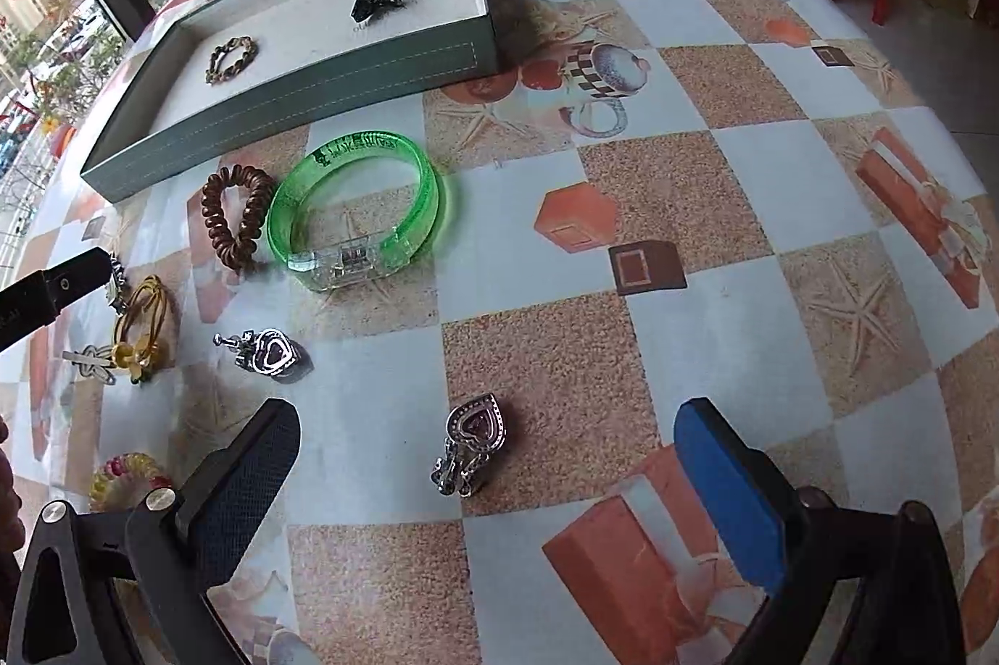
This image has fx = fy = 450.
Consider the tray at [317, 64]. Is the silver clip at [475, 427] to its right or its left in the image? right
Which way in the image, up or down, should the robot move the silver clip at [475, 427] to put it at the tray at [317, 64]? up
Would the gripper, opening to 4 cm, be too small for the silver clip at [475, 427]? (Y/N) N
